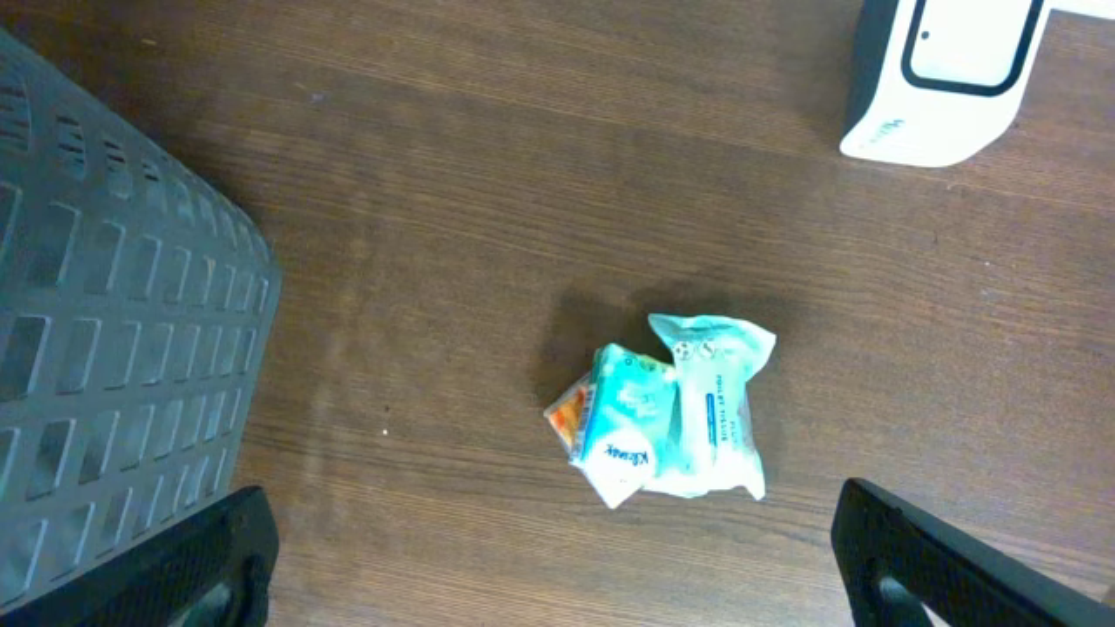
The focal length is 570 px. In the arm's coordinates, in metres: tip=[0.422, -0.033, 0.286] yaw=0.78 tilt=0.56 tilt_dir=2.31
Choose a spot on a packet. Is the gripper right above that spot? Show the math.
Packet: pixel (722, 347)
Spot straight below the gripper: (546, 410)
Gap right in the image: about 0.108 m
Gap up in the image: about 0.041 m
Image right, in the arm's axes = (cos(yaw), sin(yaw)) = (cos(0.78), sin(0.78)) = (0.711, 0.703)
Image up, in the arm's axes = (-sin(yaw), cos(yaw)) = (-0.703, 0.711)
Move = gap right * image right + gap up * image up = 0.108 * (0.711, 0.703) + 0.041 * (-0.703, 0.711) = (0.048, 0.105) m
Goal = tip + move = (0.422, -0.033) + (0.048, 0.105) = (0.470, 0.072) m
Length of the move = sqrt(0.048^2 + 0.105^2) = 0.115 m
Lined up (within 0.02 m)? 0.115 >= 0.02, so no
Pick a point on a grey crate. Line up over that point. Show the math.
Grey crate: pixel (141, 276)
Spot straight below the gripper: (546, 410)
Gap right in the image: about -0.167 m
Gap up in the image: about 0.063 m
Image right, in the arm's axes = (cos(yaw), sin(yaw)) = (cos(0.78), sin(0.78)) = (0.711, 0.703)
Image up, in the arm's axes = (-sin(yaw), cos(yaw)) = (-0.703, 0.711)
Move = gap right * image right + gap up * image up = -0.167 * (0.711, 0.703) + 0.063 * (-0.703, 0.711) = (-0.163, -0.073) m
Goal = tip + move = (0.422, -0.033) + (-0.163, -0.073) = (0.259, -0.106) m
Length of the move = sqrt((-0.163)^2 + (-0.073)^2) = 0.179 m
Lined up to begin with (within 0.02 m)? 0.179 >= 0.02, so no
